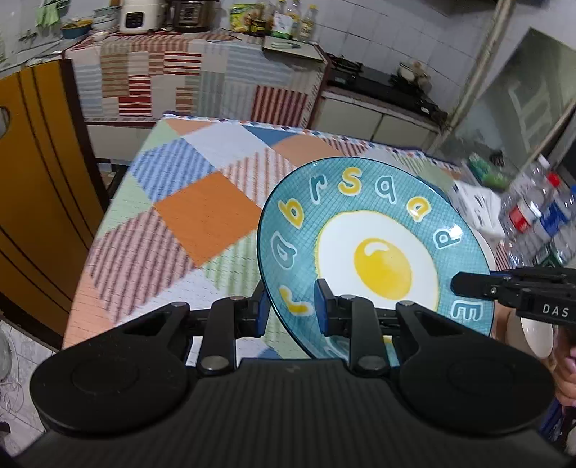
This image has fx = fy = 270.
Compare the spot at pixel 278,223 with the spot at pixel 87,113: which one is closer to the camera? Answer in a sentence.
=> That's the spot at pixel 278,223.
Can you tell me which is farther away, the spot at pixel 455,258 or the spot at pixel 489,126? Answer in a sentence.
=> The spot at pixel 489,126, it's more distant.
How far into the scene is the tilted egg-print plate located at 374,248, counting from the camera? Tell me briefly.
=> Approximately 19.5 cm.
Camera-to-spot at pixel 493,261 range? Tell me briefly.
=> Close to 33.9 cm.
Please report the distance between the lens and the spot at pixel 275,230. Answer in a sentence.
=> I'd estimate 16.5 cm.
Are the camera and the spot at pixel 310,54 more than 40 cm apart?
=> yes
